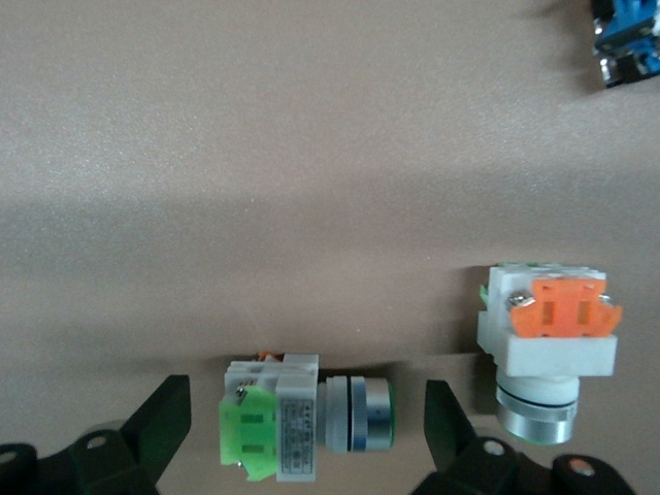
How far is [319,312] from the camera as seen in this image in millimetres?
159

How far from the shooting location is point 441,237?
154 millimetres

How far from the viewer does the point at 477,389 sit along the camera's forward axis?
0.540 feet

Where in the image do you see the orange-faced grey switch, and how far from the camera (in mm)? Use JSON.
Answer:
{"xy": [552, 345], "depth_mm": 132}

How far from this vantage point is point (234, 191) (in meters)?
0.151

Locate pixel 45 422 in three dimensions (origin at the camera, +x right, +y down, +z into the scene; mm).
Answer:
(-121, 72, 167)

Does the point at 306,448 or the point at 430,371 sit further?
the point at 430,371

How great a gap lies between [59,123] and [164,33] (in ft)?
0.169

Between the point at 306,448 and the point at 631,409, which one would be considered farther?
the point at 631,409

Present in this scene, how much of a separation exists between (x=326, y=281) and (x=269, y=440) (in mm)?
61

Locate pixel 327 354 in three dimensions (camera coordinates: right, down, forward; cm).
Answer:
(-0.2, 4.1, 16.2)

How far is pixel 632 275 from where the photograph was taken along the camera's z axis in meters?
0.157

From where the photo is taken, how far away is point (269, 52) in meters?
0.142

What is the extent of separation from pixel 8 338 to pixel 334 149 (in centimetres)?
15.2

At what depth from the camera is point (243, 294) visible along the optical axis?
15.8 cm

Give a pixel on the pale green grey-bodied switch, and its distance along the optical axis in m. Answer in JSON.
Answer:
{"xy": [299, 418], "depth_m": 0.137}

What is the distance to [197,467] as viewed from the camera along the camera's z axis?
171mm

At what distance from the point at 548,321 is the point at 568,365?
0.69 inches
